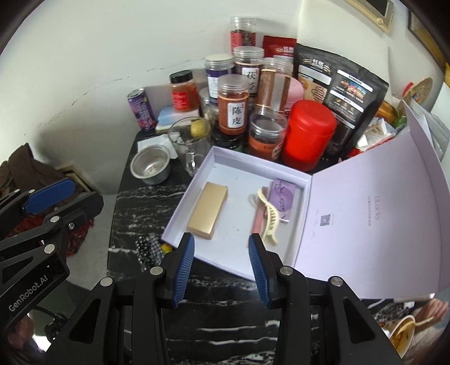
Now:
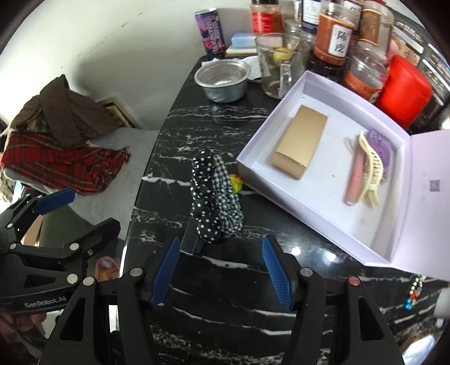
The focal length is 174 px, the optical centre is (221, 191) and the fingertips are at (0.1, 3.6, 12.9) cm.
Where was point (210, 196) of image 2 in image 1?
[150, 262]
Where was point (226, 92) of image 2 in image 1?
[154, 178]
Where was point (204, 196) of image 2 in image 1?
[147, 263]
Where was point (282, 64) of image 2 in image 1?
[187, 153]
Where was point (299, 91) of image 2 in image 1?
[208, 165]
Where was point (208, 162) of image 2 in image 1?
[146, 240]
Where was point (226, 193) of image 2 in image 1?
[160, 258]
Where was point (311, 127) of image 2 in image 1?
[213, 200]
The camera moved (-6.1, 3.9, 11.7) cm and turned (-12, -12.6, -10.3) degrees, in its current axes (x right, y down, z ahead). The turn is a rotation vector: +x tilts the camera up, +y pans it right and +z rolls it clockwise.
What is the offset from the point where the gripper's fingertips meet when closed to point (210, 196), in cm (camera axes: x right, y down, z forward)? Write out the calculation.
Same point in image 1: (150, 262)
Lens distortion: too large to triangulate
Estimated depth ≈ 17.8 cm
Right of the camera = (x − centre x) × depth ÷ focal length = (210 − 221) × 17.8 ÷ 174 = -1.1 cm
Down from the camera = (y − centre y) × depth ÷ focal length = (196 − 191) × 17.8 ÷ 174 = 0.5 cm
From the fingertips = (right, down, depth) − fingertips = (-1.1, 0.5, 17.8) − (0.1, 3.6, 12.9) = (-1.2, -3.1, 4.9) cm
Would the fingertips close on that exact spot? no
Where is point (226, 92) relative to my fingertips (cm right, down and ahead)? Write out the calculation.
Same point in image 1: (154, 178)
Lens distortion: too large to triangulate
Estimated depth ≈ 25.0 cm
Right of the camera ≈ 0.8 cm
Down from the camera ≈ -16.2 cm
From the fingertips = (right, down, depth) − fingertips = (0.8, -16.2, 25.0) − (0.1, 3.6, 12.9) = (0.7, -19.8, 12.1) cm
Would the fingertips close on that exact spot? no
